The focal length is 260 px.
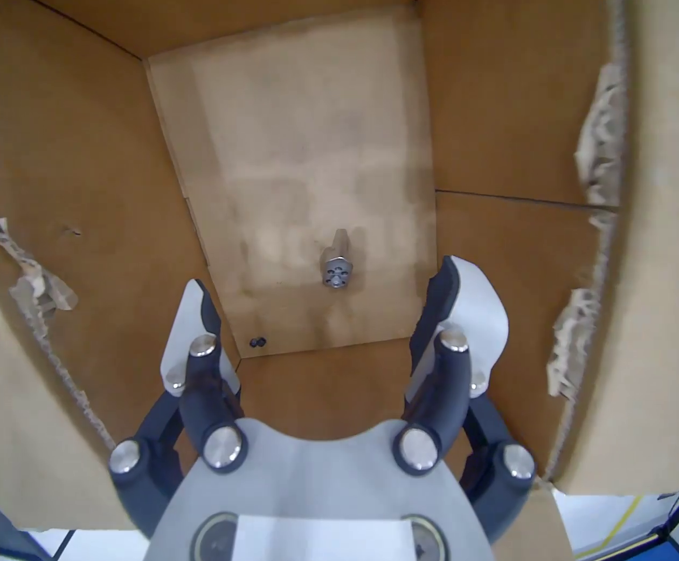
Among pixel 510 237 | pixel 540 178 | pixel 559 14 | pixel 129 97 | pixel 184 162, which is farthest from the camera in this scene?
pixel 184 162

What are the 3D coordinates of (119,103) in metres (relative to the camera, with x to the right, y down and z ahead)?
(-0.149, -0.120, 0.152)

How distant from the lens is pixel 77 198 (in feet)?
0.392

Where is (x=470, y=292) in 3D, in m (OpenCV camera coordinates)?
(0.046, 0.004, 0.092)

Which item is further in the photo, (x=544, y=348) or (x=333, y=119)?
(x=333, y=119)

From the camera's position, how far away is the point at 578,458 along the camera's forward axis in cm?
12.3

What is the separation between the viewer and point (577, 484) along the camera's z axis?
0.130m

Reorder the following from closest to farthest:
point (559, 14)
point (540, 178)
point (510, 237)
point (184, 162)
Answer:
point (559, 14) → point (540, 178) → point (510, 237) → point (184, 162)

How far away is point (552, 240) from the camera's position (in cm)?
11.2

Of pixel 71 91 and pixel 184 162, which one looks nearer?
pixel 71 91

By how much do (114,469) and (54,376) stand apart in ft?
0.250

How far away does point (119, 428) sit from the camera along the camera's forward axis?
0.126 metres

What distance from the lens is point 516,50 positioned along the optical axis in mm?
101

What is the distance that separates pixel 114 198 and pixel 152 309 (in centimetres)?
7.3

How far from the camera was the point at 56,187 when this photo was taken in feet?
0.356

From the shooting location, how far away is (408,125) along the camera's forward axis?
0.203 metres

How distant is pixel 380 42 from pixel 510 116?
132 mm

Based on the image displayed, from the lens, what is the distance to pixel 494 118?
12.8cm

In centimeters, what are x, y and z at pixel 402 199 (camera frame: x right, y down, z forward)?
(5.4, -7.2, 22.6)

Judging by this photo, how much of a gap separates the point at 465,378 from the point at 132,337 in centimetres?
17.4

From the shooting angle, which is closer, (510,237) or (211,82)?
(510,237)

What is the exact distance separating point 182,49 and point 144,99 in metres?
0.049

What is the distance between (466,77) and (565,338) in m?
0.149
